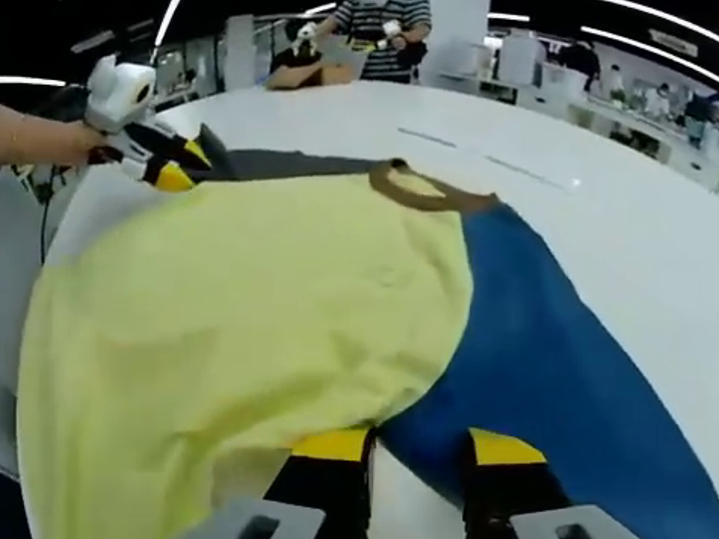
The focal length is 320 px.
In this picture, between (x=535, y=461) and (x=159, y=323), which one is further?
(x=159, y=323)

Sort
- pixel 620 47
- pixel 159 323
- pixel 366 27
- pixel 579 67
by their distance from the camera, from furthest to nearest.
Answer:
pixel 620 47
pixel 579 67
pixel 366 27
pixel 159 323

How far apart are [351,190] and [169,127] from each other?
0.263 metres

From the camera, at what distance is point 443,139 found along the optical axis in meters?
0.448

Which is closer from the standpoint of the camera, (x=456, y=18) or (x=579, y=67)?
(x=456, y=18)

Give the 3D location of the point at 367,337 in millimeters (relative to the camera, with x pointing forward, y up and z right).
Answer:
(156, -34, 4)

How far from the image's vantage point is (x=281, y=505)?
61 mm

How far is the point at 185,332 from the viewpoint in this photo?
0.164m

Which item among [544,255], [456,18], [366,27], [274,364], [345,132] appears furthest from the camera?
[456,18]

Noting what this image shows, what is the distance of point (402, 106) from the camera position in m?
0.693

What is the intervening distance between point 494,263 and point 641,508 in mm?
172

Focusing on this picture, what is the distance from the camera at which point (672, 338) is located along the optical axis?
13.4 cm

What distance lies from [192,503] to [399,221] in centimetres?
22.6

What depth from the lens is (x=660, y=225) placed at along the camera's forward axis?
10.17 inches

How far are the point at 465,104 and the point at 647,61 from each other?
5.982m

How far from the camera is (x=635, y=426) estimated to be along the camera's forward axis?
3.80 inches

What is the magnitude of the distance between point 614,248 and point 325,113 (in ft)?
1.963

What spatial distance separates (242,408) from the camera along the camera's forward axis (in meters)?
0.124

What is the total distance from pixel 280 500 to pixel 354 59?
1.675m

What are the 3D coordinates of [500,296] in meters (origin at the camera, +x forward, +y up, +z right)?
(0.173, -0.016, 0.082)

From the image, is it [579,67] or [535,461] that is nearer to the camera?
[535,461]

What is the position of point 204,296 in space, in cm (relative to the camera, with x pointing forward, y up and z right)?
(18.7, -1.6, -9.9)

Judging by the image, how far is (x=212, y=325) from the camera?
0.548 feet
